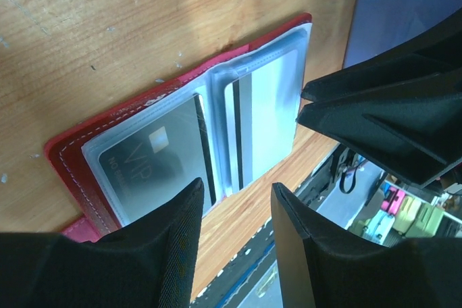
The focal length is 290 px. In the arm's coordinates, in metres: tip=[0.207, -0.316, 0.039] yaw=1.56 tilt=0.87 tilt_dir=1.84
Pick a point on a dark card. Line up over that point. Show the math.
Dark card: pixel (150, 161)
Where the gripper would land: (205, 163)
Offset right in the picture ≈ -0.031 m
Offset up in the picture ≈ 0.022 m
Picture right, in the arm's axes = (cos(yaw), sin(yaw)) = (cos(1.56), sin(1.56)) = (0.011, 1.000)
Picture up, in the arm's axes = (-sin(yaw), cos(yaw)) = (-1.000, 0.011)
Move = offset right × picture right + offset up × picture up = -0.031 × (0.011, 1.000) + 0.022 × (-1.000, 0.011) = (-0.022, -0.031) m
Goal = tip + move = (0.207, -0.316) + (-0.022, -0.031) = (0.185, -0.347) m
Distance to move = √((-0.022)² + (-0.031)²) = 0.038 m
Lined up to begin with (within 0.02 m)? 0.038 ≥ 0.02, so no
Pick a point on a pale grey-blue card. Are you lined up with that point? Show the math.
Pale grey-blue card: pixel (271, 108)
Where the gripper would land: (205, 163)
Offset right in the picture ≈ 0.051 m
Offset up in the picture ≈ 0.017 m
Picture right, in the arm's axes = (cos(yaw), sin(yaw)) = (cos(1.56), sin(1.56)) = (0.011, 1.000)
Picture up, in the arm's axes = (-sin(yaw), cos(yaw)) = (-1.000, 0.011)
Move = offset right × picture right + offset up × picture up = 0.051 × (0.011, 1.000) + 0.017 × (-1.000, 0.011) = (-0.016, 0.051) m
Goal = tip + move = (0.207, -0.316) + (-0.016, 0.051) = (0.191, -0.265) m
Distance to move = √((-0.016)² + 0.051²) = 0.053 m
Lined up (within 0.02 m)? 0.053 ≥ 0.02, so no
